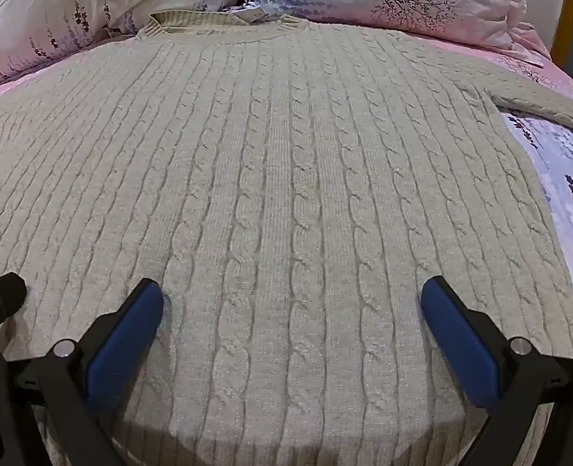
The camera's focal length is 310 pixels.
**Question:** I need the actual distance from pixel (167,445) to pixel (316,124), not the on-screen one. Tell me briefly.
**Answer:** ~0.180 m

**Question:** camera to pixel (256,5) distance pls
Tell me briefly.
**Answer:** Around 0.326 m.

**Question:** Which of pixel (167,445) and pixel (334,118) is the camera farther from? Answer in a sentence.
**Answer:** I think pixel (334,118).

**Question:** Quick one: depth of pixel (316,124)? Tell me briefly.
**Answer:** 0.181 m, roughly.

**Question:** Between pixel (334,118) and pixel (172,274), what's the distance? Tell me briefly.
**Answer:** roughly 0.136 m

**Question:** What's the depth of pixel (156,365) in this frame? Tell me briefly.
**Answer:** Somewhere near 0.098 m.

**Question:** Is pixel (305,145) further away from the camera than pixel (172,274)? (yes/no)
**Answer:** Yes.

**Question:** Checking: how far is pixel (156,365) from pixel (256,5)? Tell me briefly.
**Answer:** About 0.411 m, straight-line.

